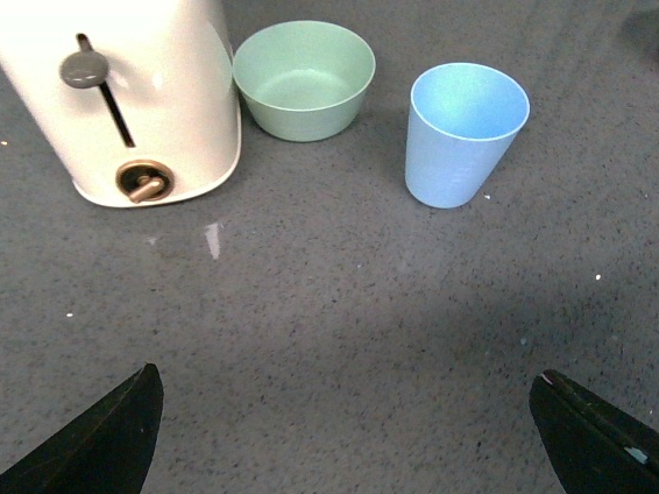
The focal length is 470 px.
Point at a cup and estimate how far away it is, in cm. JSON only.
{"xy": [468, 110], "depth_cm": 34.8}
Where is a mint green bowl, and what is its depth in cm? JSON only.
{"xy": [303, 72], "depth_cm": 44.5}
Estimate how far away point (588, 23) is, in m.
0.492
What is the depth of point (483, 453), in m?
0.267
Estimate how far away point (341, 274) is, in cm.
33.4
